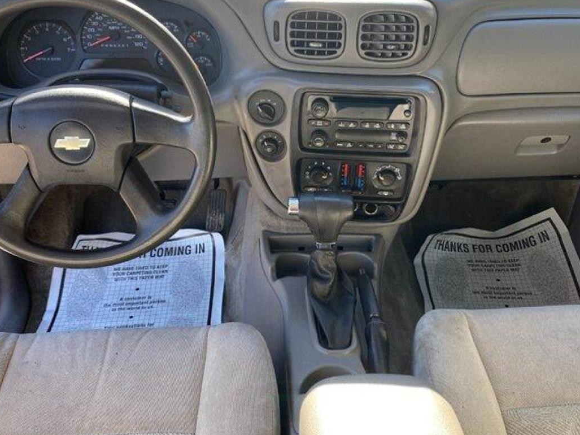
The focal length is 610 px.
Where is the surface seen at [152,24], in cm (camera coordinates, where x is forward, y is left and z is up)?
(93, 21, 30)

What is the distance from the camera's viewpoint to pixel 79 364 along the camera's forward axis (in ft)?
3.56

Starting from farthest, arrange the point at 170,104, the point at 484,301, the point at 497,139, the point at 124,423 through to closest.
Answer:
the point at 484,301 > the point at 497,139 > the point at 170,104 > the point at 124,423

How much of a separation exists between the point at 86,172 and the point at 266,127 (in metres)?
0.40

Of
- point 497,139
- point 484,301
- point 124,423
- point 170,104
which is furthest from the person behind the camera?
point 484,301

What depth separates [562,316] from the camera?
3.81ft

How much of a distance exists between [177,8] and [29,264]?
3.15 feet

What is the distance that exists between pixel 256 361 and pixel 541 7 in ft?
2.94

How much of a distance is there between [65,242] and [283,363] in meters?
0.87

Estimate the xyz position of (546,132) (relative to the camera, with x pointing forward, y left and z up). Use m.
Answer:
(1.40, -0.59, 0.20)

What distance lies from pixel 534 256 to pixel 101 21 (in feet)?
4.53

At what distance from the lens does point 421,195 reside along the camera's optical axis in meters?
1.41

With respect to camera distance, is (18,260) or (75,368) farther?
(18,260)

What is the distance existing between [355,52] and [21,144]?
0.63m

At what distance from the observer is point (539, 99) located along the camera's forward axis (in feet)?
4.29

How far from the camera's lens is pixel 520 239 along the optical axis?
189 centimetres

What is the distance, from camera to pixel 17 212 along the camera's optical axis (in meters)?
1.06

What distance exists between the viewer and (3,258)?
5.59 feet

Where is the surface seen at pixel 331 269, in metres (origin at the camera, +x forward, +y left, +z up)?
(1.26, -0.09, -0.11)

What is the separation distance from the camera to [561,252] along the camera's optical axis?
6.04ft

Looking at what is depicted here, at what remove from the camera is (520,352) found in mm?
1076

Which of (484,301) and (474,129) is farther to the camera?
(484,301)

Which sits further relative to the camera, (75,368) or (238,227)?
(238,227)
